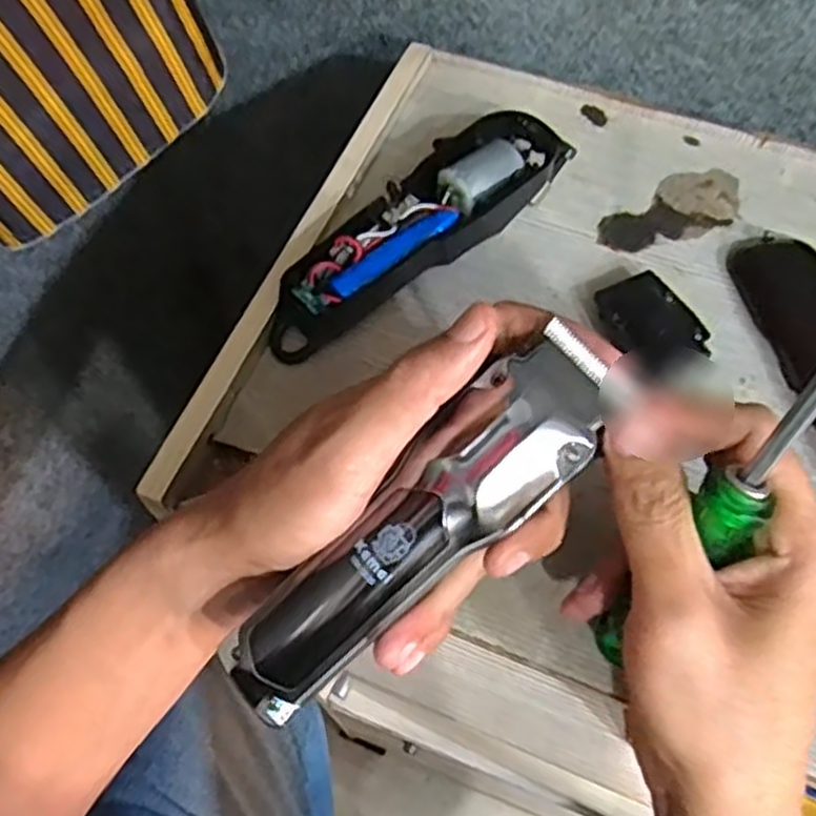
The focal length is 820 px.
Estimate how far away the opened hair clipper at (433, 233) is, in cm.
39.7
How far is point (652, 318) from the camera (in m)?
0.371
